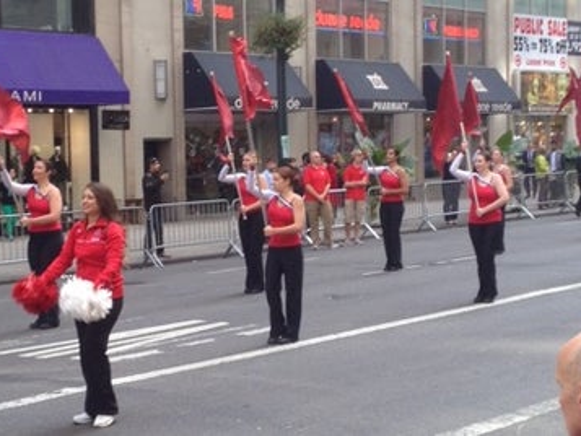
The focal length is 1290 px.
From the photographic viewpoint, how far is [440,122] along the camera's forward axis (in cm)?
1859

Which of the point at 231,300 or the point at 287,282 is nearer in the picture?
the point at 287,282

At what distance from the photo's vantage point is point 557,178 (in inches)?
1252

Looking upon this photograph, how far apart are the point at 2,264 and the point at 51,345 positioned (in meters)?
8.19

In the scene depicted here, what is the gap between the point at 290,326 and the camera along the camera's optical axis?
11.6 meters

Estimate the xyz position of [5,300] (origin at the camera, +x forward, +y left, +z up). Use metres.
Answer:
(16.80, 3.70, -1.07)

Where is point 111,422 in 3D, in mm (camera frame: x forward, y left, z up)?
(8430, 1166, -1331)

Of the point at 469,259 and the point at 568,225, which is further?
the point at 568,225

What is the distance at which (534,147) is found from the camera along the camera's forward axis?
39.6 m

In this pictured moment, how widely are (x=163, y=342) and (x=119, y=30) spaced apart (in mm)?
17934

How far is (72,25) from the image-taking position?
92.9 ft

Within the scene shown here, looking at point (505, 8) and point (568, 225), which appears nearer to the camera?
point (568, 225)

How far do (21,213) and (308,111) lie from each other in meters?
18.8

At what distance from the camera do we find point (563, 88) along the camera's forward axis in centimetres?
4400

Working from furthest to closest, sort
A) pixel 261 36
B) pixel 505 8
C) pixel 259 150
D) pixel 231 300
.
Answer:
pixel 505 8 > pixel 259 150 > pixel 261 36 > pixel 231 300

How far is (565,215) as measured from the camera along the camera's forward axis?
31.0 meters

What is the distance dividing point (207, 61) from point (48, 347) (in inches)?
755

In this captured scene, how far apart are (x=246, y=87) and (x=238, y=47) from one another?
65 cm

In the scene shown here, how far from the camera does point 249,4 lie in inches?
1283

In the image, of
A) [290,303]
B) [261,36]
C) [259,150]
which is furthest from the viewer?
[259,150]

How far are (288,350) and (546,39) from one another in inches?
1341

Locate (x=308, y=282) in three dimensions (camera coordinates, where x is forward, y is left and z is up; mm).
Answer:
(17375, -240, -863)

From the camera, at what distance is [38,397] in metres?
9.43
